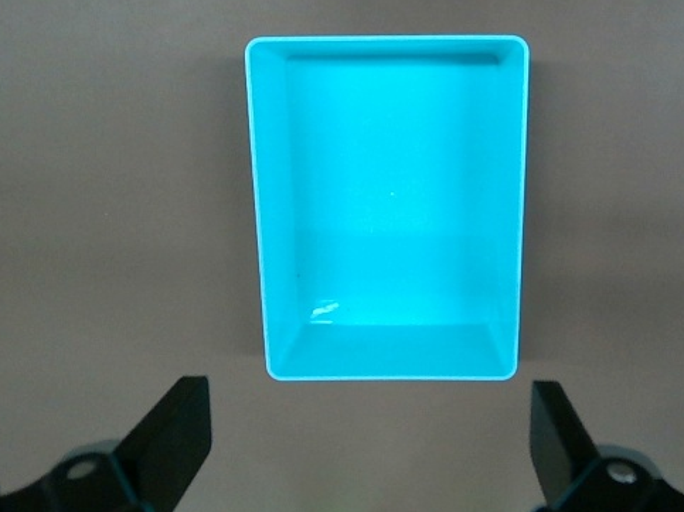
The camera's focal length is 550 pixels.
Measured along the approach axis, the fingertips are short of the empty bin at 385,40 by 12in.
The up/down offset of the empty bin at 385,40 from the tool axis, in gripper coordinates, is 6in up.
